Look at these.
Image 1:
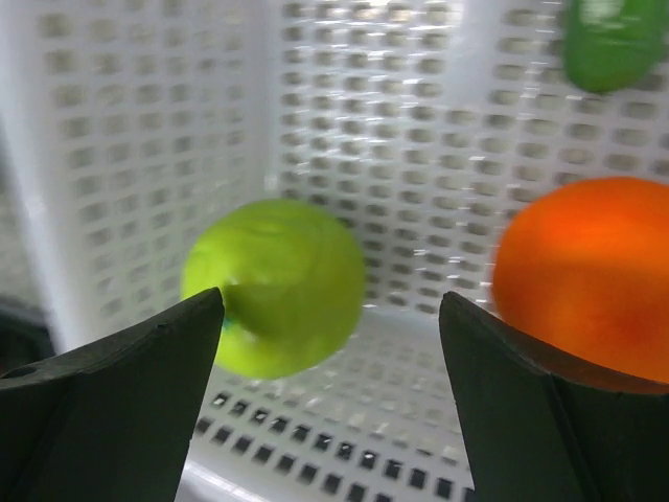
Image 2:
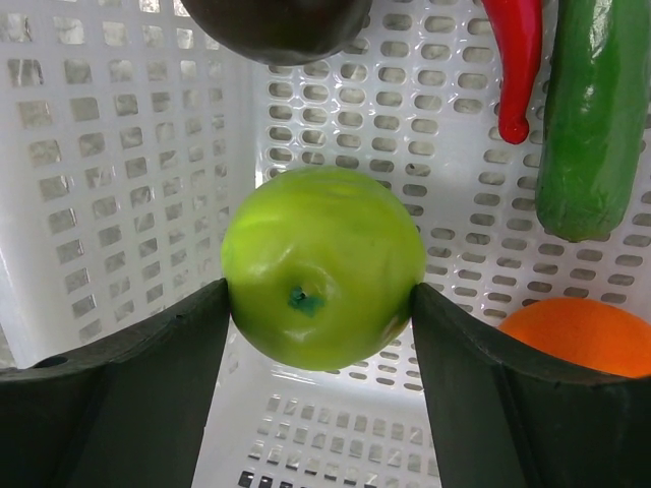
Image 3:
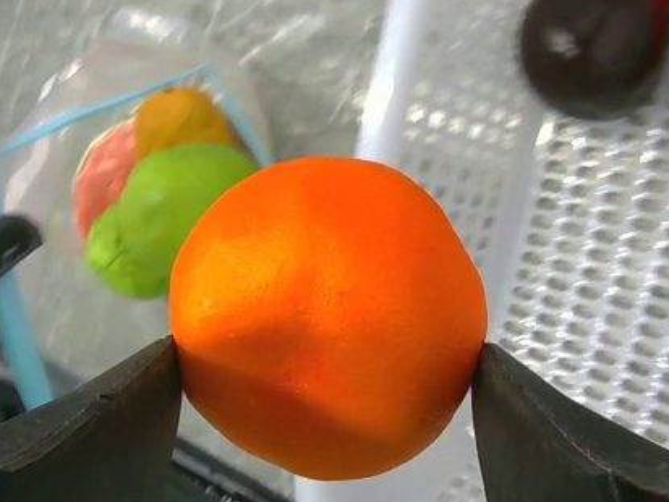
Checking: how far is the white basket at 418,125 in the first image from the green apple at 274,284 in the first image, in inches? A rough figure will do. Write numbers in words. Four inches
